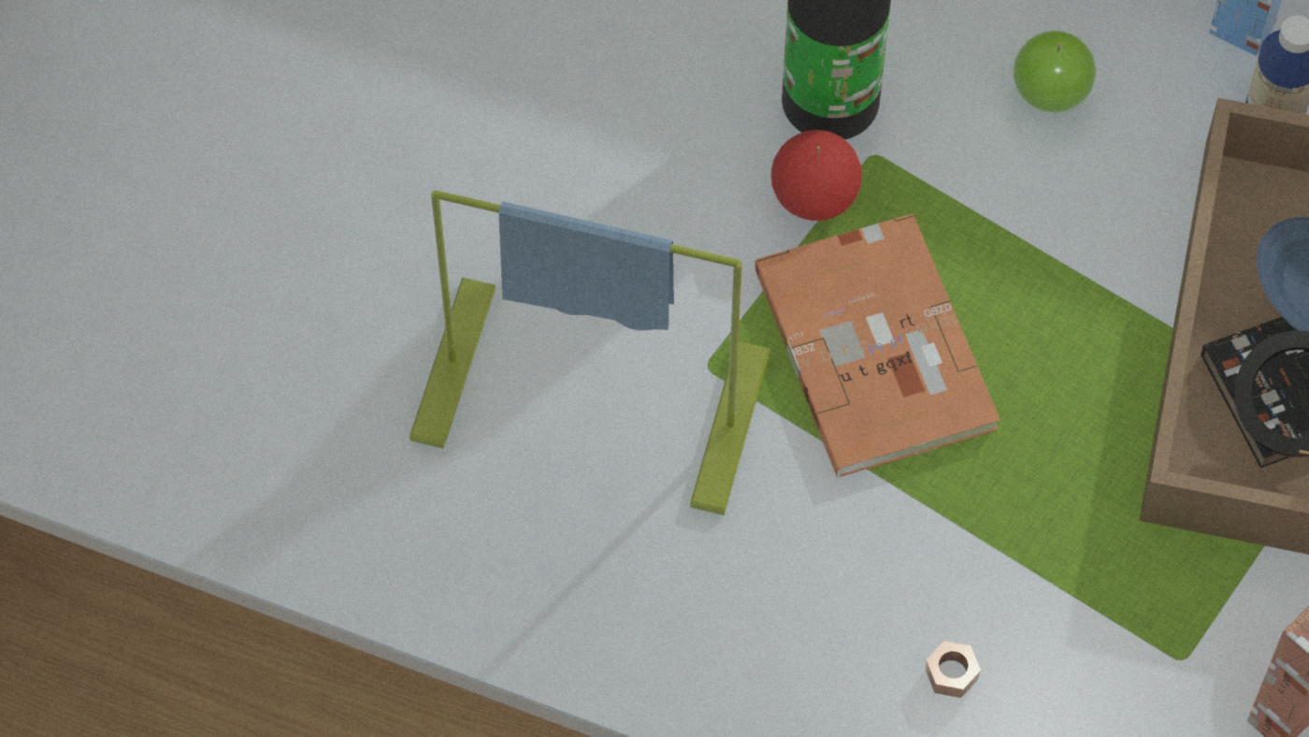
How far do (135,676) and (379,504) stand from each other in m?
0.813

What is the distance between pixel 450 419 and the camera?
117.35 inches

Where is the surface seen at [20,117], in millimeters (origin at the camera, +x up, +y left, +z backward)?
(224, 566, -3133)

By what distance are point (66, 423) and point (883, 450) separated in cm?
69.4

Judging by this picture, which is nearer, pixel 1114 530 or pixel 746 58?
pixel 1114 530

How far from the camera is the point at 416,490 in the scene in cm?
296.2

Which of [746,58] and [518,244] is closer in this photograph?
[518,244]

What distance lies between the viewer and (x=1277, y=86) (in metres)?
3.062

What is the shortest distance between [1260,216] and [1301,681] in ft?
1.683

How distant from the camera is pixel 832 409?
2.977m

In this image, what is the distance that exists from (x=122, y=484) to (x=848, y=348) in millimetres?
627

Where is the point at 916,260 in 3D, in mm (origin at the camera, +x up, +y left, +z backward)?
(94, -227, -3044)

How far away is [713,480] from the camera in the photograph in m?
2.953

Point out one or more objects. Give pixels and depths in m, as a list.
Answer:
- bottle (1283, 68): 3.044 m

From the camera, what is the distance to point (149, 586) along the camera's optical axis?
3.725 metres

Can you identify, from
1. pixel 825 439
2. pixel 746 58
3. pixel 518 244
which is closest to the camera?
pixel 518 244

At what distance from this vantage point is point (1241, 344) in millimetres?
3002

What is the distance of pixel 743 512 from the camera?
9.688ft
